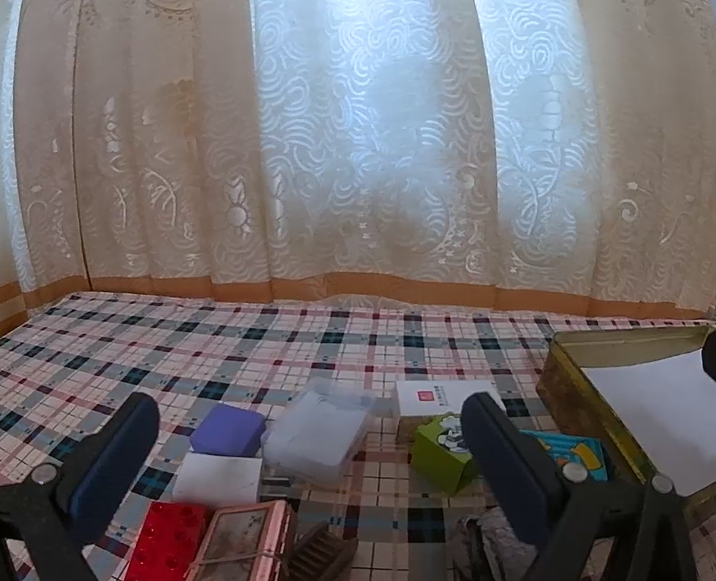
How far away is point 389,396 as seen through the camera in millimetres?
287

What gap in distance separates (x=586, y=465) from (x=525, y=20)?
0.433 m

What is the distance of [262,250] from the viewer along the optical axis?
43.2 cm

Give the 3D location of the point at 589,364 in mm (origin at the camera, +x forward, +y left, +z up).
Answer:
(291, -224, -68)

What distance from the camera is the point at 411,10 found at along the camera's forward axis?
0.316 m

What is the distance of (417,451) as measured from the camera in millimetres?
208

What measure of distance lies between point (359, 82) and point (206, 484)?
0.429 m

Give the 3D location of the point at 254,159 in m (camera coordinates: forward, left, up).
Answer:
(0.380, 0.114, 0.149)

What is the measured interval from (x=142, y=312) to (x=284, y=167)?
0.262 m

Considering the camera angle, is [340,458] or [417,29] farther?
[417,29]

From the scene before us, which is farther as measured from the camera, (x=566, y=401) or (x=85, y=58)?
(x=85, y=58)

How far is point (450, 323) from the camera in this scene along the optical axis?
41.8cm

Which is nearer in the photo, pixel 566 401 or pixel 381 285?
pixel 566 401

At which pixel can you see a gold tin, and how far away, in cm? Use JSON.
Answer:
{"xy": [565, 396], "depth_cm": 24.1}

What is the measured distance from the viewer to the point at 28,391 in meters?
0.227

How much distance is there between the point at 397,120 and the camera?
38.6 centimetres

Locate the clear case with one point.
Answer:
(316, 438)

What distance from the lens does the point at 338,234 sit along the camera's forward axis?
0.444 m

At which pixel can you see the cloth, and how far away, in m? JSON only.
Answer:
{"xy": [176, 343], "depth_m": 0.349}

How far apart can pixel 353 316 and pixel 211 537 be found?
314 millimetres
